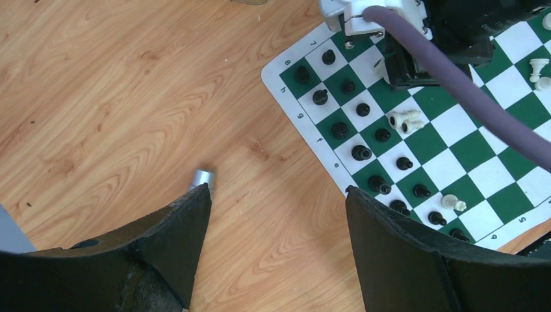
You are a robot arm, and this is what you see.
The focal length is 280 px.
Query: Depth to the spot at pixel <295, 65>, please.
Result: Roughly 33.6 centimeters.
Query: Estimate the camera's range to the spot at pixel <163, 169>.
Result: Roughly 35.6 centimeters.
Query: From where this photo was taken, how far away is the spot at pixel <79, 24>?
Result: Roughly 35.7 centimeters.
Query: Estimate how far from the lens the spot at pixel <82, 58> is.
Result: Roughly 35.9 centimeters.
